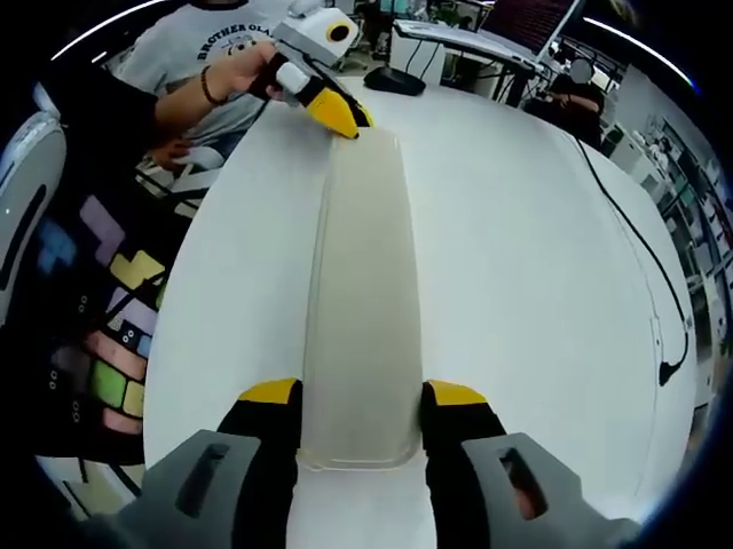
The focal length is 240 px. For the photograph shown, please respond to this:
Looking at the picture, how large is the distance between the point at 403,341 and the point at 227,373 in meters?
0.107

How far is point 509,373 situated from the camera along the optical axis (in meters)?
0.127

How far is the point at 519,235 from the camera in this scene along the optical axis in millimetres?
177

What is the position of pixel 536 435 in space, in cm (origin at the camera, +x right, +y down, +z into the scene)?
(11.9, 11.1, 10.5)

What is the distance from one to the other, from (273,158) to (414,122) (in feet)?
0.558

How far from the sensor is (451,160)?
21.5 cm

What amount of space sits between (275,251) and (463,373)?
147 millimetres

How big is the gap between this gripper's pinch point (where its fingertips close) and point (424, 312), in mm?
44

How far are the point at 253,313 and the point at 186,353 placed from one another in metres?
0.060

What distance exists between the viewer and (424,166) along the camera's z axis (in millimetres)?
207

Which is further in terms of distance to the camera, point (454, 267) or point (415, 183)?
point (415, 183)

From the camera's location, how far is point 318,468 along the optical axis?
8.2 cm

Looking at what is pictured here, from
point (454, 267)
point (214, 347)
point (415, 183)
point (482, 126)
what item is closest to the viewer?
point (214, 347)

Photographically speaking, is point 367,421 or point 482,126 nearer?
point 367,421

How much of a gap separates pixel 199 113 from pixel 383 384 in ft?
1.382

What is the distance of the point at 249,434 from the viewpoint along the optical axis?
0.206 ft

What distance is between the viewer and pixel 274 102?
0.901 feet

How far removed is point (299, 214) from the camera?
17.5 cm

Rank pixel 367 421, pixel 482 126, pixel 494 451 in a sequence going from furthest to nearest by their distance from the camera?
1. pixel 482 126
2. pixel 367 421
3. pixel 494 451

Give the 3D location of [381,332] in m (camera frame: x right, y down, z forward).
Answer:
(0.009, 0.028, 0.113)

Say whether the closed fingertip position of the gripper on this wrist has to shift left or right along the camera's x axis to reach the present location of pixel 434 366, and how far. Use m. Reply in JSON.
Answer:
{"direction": "right", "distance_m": 0.030}

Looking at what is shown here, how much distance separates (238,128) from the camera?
0.474 metres

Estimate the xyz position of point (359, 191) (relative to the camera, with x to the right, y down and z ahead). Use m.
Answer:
(-0.003, -0.053, 0.147)

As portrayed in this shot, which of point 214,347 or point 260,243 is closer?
point 214,347

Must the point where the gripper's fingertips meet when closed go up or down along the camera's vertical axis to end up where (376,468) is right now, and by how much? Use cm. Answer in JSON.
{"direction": "down", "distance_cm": 3.1}

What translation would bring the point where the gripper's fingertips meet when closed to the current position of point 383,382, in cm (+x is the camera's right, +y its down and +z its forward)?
(-0.2, -0.6, -2.6)

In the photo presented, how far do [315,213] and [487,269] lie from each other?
0.441ft
